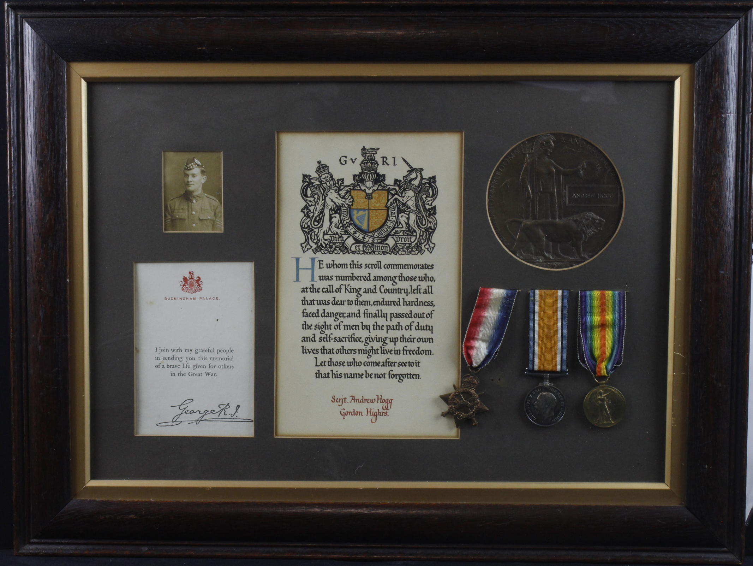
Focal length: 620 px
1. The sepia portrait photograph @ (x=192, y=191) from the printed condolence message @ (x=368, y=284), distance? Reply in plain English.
The distance from the sepia portrait photograph @ (x=192, y=191) to the printed condolence message @ (x=368, y=284) is 0.173 meters.
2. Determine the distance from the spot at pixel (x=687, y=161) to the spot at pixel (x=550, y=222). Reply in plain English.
The vector from the spot at pixel (x=687, y=161) to the spot at pixel (x=550, y=222) has a length of 0.126 meters.
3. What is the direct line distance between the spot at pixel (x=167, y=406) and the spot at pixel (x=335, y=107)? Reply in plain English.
The actual distance between the spot at pixel (x=167, y=406) and the spot at pixel (x=335, y=107) is close to 0.301 meters.
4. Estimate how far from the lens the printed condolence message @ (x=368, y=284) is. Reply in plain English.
Relative to the camera, the printed condolence message @ (x=368, y=284) sits at a depth of 0.545 meters.
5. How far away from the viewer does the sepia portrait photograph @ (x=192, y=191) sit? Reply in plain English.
The depth of the sepia portrait photograph @ (x=192, y=191) is 0.539 meters.
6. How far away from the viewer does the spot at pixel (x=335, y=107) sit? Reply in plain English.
The distance from the camera to the spot at pixel (x=335, y=107) is 0.536 meters.
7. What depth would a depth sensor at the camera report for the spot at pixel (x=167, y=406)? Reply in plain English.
Relative to the camera, the spot at pixel (x=167, y=406) sits at a depth of 0.552 meters.
